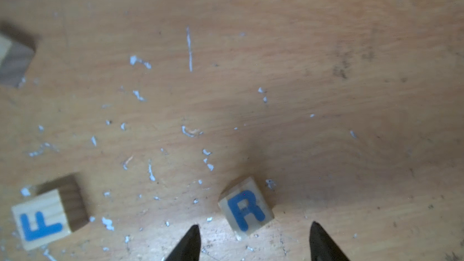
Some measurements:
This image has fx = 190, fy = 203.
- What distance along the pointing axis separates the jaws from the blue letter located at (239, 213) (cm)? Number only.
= 2.7
